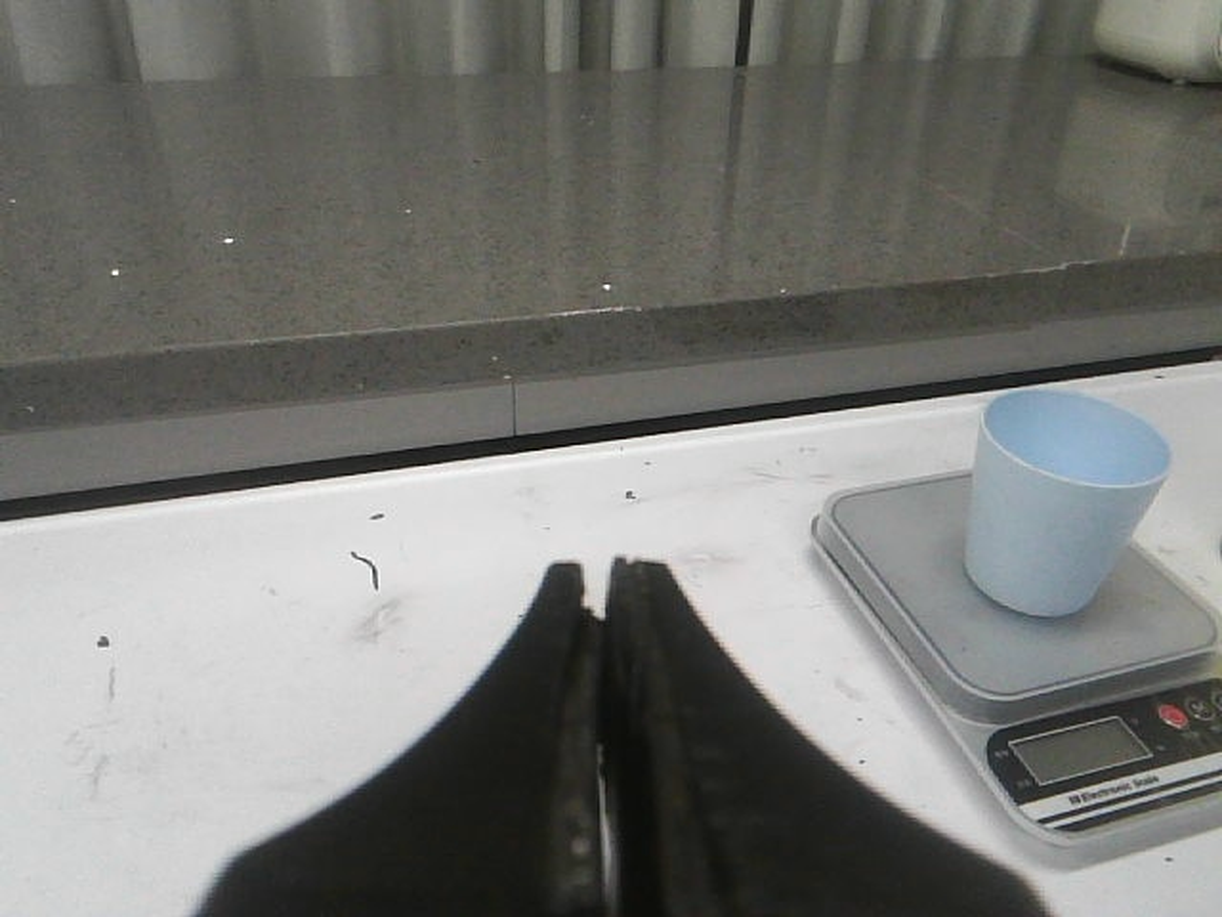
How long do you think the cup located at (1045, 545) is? roughly 101 millimetres
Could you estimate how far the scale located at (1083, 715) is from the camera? roughly 396 millimetres
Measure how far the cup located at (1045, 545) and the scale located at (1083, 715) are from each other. roughly 73 millimetres
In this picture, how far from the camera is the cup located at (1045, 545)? roughly 394 millimetres
